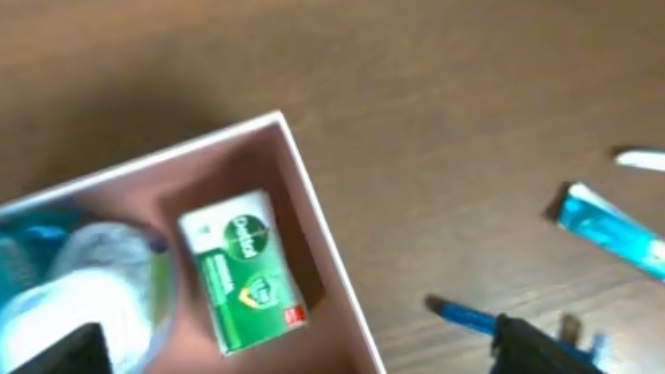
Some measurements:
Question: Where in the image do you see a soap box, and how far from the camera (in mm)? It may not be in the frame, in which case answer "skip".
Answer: (247,274), 318 millimetres

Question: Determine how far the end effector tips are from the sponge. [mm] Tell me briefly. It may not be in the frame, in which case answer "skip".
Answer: skip

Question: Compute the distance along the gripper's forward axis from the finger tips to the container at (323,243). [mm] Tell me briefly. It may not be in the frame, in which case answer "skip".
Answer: Approx. 160 millimetres.

